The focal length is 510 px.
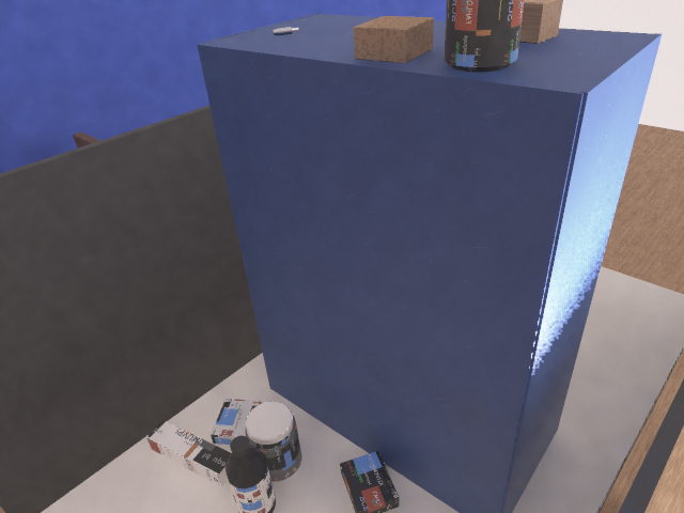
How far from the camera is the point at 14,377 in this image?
1050mm

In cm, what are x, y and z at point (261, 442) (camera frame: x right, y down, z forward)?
(-13.5, 31.2, 84.9)

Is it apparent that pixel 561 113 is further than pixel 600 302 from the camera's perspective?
No

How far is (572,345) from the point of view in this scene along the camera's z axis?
2.542 feet

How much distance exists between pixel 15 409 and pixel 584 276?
1129 millimetres

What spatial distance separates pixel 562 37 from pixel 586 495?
28.34 inches

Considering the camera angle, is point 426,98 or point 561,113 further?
point 426,98

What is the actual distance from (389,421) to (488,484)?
179 millimetres

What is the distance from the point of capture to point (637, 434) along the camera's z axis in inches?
36.97

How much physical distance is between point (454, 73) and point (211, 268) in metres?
0.979

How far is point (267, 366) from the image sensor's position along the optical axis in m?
1.046

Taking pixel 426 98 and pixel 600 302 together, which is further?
pixel 600 302

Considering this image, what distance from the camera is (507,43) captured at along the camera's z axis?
0.474 m

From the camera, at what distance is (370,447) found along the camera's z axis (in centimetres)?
92.9

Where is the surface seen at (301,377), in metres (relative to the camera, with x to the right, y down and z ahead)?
(-0.077, 0.232, 0.973)

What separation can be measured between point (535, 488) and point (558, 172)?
63.6 centimetres

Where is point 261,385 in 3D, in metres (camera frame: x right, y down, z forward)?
(-0.175, 0.279, 1.100)

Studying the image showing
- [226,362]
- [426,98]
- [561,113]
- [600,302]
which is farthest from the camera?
[226,362]

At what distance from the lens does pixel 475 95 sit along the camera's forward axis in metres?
0.477

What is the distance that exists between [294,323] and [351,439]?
0.856 ft

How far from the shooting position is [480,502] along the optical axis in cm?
78.7

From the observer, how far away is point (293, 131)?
2.171 ft

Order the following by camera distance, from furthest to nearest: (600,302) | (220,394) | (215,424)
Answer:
(600,302) > (220,394) > (215,424)
